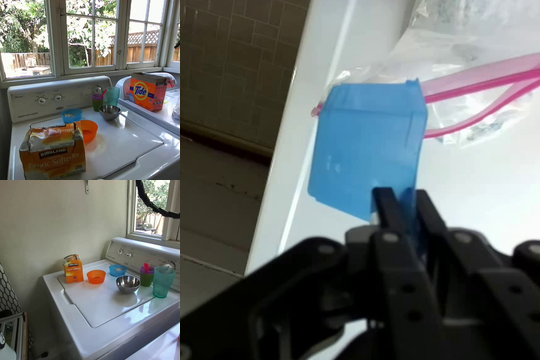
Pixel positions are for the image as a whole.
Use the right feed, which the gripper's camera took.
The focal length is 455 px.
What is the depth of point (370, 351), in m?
0.088
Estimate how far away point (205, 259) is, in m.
1.148
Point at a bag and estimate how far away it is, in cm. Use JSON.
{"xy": [491, 7], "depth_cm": 37.1}
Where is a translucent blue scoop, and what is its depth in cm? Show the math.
Position in the image: (368, 141)
Opposite edges: (356, 217), (378, 84)
Size in pixels = √((378 − 356)² + (217 − 84)²) = 135 px
Actual size ≈ 5.2 cm
Distance from the camera = focal length × actual size / size in pixels = 455 × 5.2 / 135 = 17.5 cm
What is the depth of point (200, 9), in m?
1.379
